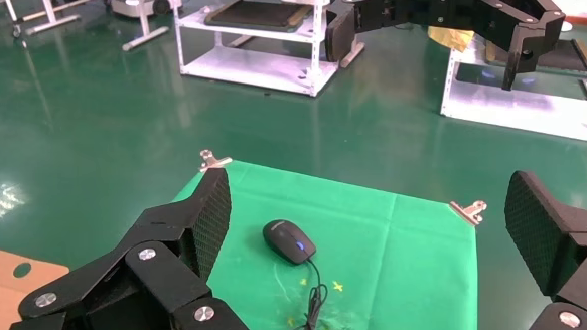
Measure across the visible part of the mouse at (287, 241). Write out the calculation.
True size ≈ 5.2 cm
Edge pixels: (277, 252), (299, 229)
Apparent size = √((299 - 277)² + (252 - 229)²) = 32 px
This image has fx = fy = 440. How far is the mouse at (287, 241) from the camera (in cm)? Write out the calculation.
Depth = focal length · true size / apparent size = 440 · 5.2 / 32 = 71.5 cm
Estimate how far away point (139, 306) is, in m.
0.103
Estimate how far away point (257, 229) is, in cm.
78.3
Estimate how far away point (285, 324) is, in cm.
62.3
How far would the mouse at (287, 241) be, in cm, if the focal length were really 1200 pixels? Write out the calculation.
Depth = focal length · true size / apparent size = 1200 · 5.2 / 32 = 195.0 cm
